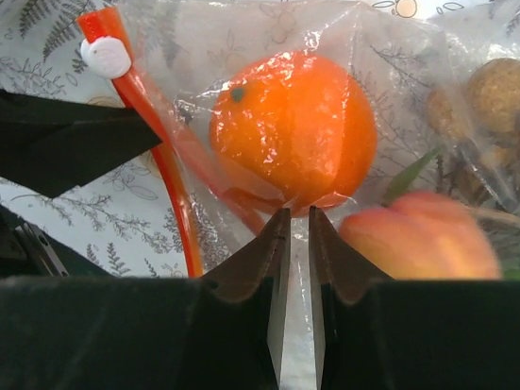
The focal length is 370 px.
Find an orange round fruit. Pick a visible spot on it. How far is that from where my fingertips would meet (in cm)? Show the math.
Where the fingertips would meet: at (298, 215), depth ≈ 14.9 cm
Orange round fruit: at (294, 135), depth ≈ 13.7 cm
Ahead = object depth - fingertip depth = 13.7 - 14.9 = -1.2 cm
Right of the fingertips ≈ -0.1 cm
Down from the fingertips ≈ -3.1 cm
Straight-line distance = sqrt(ahead^2 + right^2 + down^2) = sqrt((-1.2)^2 + (-0.1)^2 + (-3.1)^2) = 3.3 cm
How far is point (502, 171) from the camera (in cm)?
17.5
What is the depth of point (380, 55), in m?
0.191
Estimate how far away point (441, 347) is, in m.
0.031
